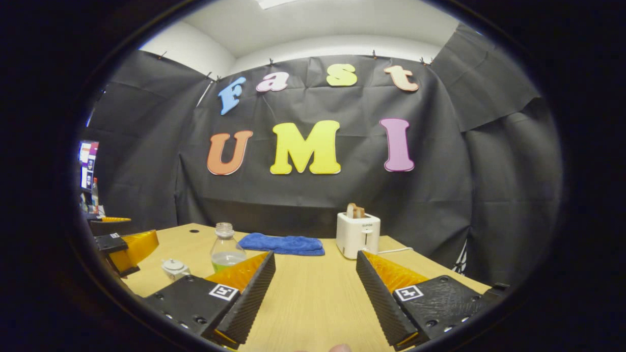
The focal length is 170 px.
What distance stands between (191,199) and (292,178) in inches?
30.74

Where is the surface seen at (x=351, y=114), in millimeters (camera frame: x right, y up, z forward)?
(206, 386, 824)

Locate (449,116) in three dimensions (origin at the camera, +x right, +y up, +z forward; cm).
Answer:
(76.3, 39.1, 62.3)

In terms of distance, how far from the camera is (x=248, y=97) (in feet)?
3.41

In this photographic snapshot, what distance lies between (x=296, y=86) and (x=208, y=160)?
83.3 centimetres

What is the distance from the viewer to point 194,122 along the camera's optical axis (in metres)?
1.10

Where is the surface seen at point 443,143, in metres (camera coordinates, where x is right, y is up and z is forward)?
(0.656, 0.193, 0.620)

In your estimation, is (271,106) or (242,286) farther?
(271,106)

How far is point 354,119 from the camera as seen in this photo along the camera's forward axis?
808 millimetres

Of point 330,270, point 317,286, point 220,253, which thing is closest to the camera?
point 220,253

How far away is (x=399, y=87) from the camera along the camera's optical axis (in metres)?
0.78

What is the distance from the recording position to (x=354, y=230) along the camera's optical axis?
1.581ft

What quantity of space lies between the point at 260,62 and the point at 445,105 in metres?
1.67

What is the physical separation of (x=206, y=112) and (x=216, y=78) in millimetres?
657

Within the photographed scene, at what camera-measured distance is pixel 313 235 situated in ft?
2.48

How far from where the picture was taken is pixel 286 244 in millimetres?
595

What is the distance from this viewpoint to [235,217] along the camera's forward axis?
0.82 metres

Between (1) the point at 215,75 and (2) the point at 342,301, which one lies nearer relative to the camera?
(2) the point at 342,301

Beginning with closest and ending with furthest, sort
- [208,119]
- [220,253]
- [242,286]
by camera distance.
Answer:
[242,286] → [220,253] → [208,119]

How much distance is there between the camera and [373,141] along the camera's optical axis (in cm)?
74.1

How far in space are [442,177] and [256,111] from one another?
1.18 meters

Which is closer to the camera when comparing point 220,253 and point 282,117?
point 220,253

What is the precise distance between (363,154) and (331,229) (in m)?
0.44
